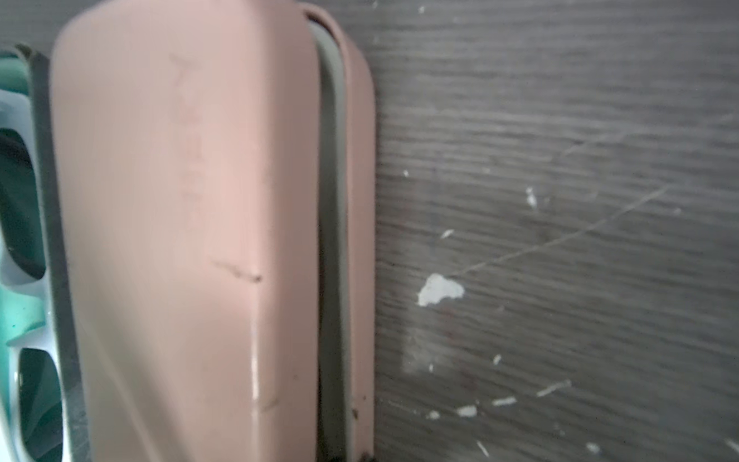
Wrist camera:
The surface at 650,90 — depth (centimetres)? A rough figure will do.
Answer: 7cm
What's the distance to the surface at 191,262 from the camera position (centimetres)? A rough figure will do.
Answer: 7cm
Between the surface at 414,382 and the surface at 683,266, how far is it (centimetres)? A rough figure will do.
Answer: 6cm
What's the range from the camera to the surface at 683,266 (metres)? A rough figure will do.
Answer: 0.07m
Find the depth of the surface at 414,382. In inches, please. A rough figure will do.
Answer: 4in
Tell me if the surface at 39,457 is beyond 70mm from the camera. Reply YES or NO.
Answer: YES
